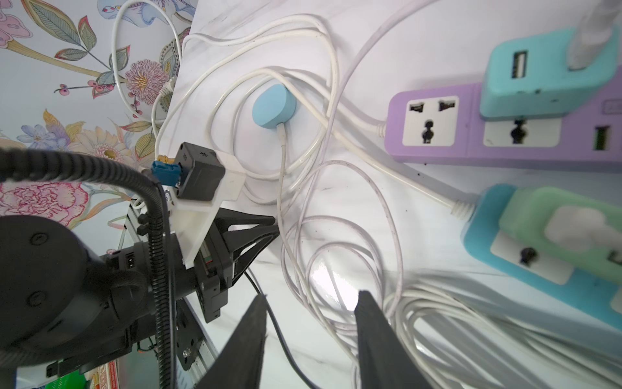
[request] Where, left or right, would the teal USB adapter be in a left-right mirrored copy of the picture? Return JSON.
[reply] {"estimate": "left"}
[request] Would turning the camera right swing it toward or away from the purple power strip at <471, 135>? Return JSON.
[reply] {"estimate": "toward"}
